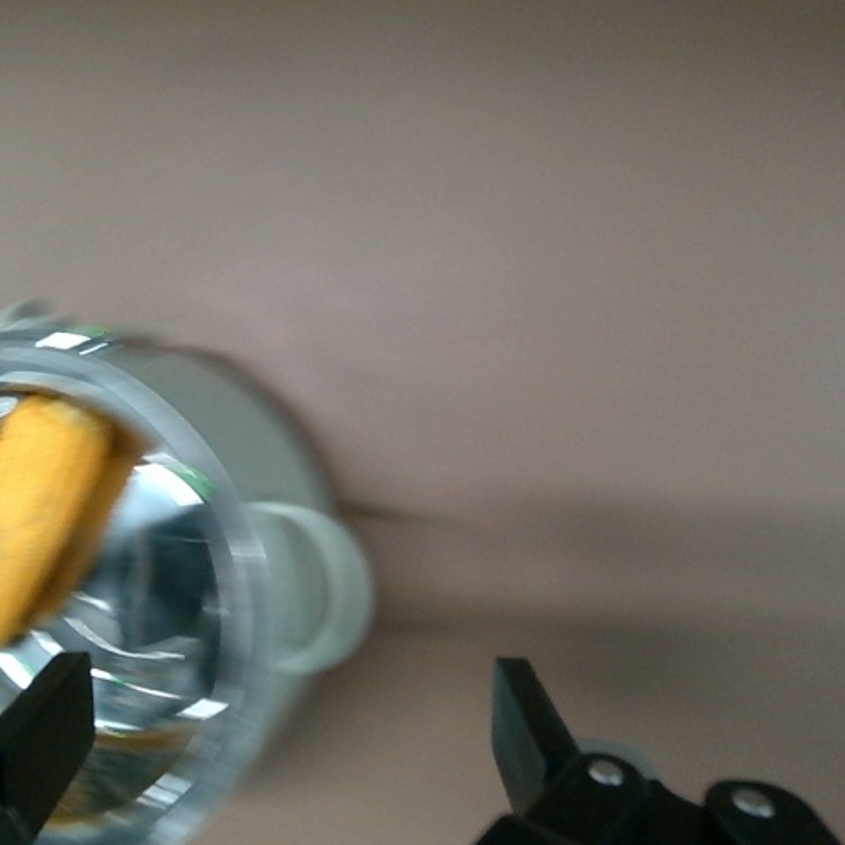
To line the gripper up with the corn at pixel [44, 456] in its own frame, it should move 0.12 m left and 0.03 m up.
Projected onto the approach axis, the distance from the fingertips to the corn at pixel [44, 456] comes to 0.15 m.
